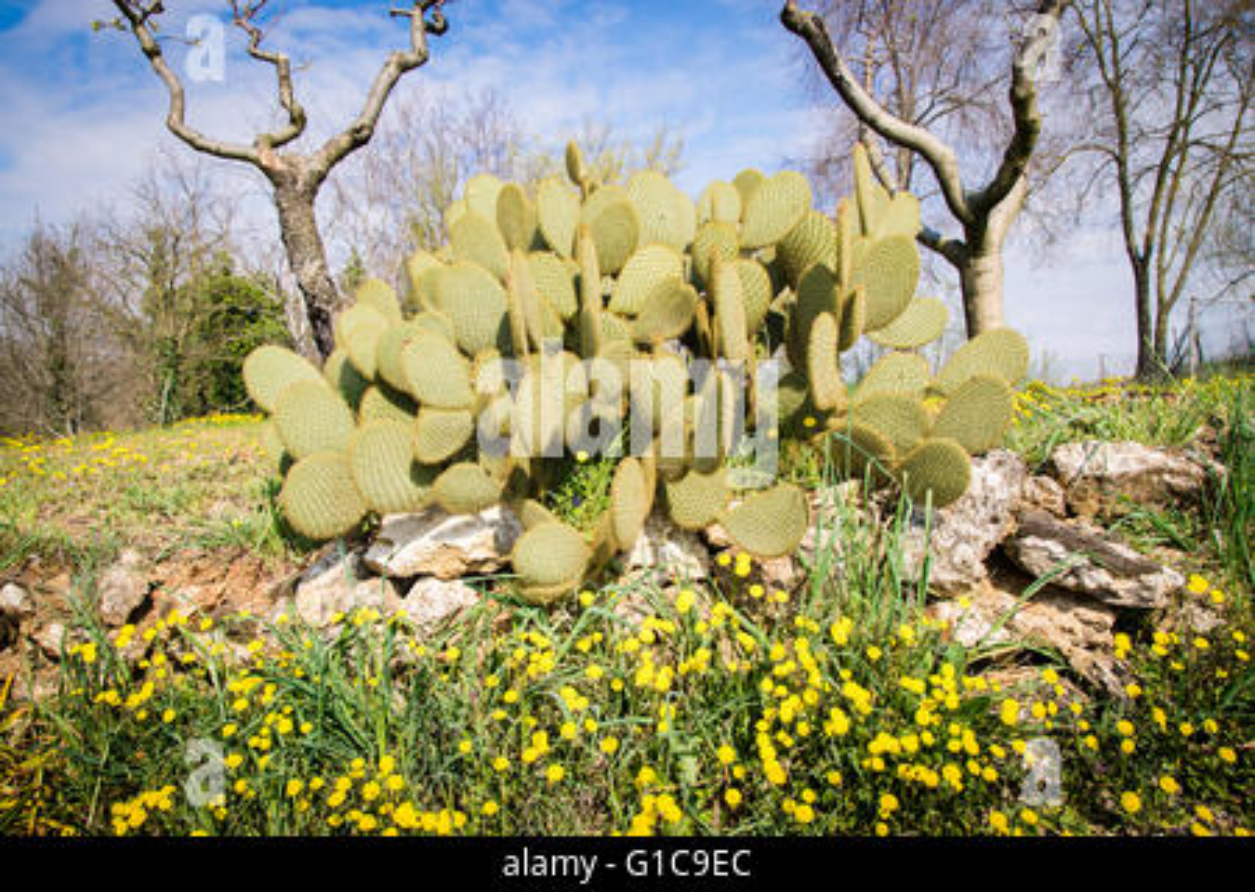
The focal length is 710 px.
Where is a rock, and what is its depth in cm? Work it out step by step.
Pixel: (1038, 625)
Edge pixels: (930, 606), (1111, 648)
Apparent span = sqrt((1111 - 930)^2 + (648 - 606)^2) = 186 px
Physical span ≈ 43.9 cm
Distance from the camera = focal length * physical span / apparent span = 710 * 43.9 / 186 = 167.6 cm
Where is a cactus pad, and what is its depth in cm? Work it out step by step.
Pixel: (389, 466)
Edge pixels: (366, 425), (411, 508)
Apparent span = sqrt((411 - 366)^2 + (508 - 425)^2) = 94 px
Physical span ≈ 22.8 cm
Distance from the camera = focal length * physical span / apparent span = 710 * 22.8 / 94 = 172.2 cm
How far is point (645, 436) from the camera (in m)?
1.660
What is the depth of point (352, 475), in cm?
170.3
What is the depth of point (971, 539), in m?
1.724
